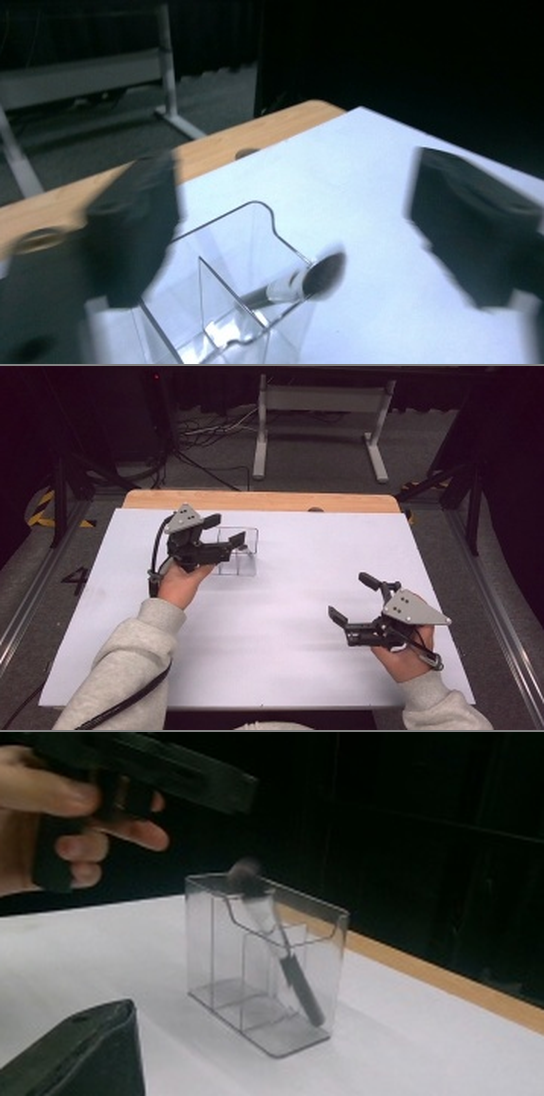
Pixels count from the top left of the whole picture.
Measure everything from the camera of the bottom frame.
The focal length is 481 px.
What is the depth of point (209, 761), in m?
0.25
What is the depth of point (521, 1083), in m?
0.35
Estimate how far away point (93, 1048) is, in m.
0.07
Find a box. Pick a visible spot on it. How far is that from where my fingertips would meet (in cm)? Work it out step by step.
Where the fingertips would meet: pixel (351, 1015), depth ≈ 11.2 cm
Box: pixel (227, 931), depth ≈ 34.4 cm
Forward = object depth − fingertip depth = 34.4 − 11.2 = 23.2 cm
Right of the fingertips ≈ -7.1 cm
Down from the fingertips ≈ -4.7 cm
Distance = √(forward² + right² + down²) = √(23.2² + (-7.1)² + (-4.7)²) = 24.7 cm
